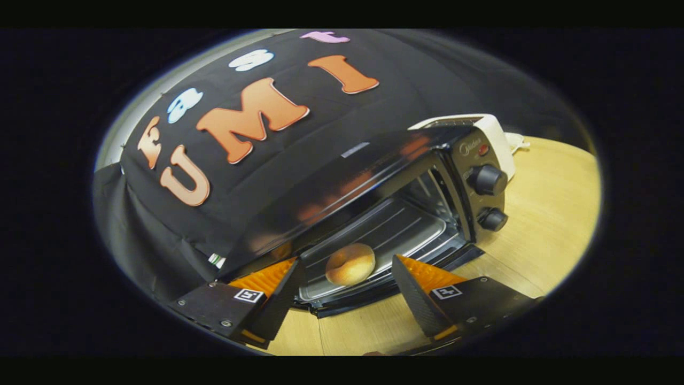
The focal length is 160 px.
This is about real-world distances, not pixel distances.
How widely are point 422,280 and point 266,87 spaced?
68.9 cm

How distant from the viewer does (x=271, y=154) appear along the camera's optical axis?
562mm

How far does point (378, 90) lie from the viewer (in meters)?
0.490

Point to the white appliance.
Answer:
(495, 134)

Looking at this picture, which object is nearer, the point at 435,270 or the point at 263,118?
the point at 435,270

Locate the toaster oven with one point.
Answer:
(427, 177)

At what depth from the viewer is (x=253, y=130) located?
0.512m

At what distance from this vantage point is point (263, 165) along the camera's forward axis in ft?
1.878

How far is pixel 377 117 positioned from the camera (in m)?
0.543

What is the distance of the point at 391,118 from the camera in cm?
54.6

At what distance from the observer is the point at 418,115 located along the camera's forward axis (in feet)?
1.742

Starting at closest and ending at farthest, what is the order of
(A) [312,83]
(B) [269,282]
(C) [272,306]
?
1. (C) [272,306]
2. (B) [269,282]
3. (A) [312,83]

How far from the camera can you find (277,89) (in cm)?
45.7

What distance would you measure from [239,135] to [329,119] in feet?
1.231

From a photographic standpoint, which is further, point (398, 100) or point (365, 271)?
point (398, 100)

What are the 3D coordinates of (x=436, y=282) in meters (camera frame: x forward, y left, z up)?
(0.074, -0.083, -0.068)

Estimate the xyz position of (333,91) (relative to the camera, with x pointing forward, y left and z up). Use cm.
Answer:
(49.1, -2.4, 40.1)

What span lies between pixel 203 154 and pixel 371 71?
2.722ft

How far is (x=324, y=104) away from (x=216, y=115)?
18.85 inches
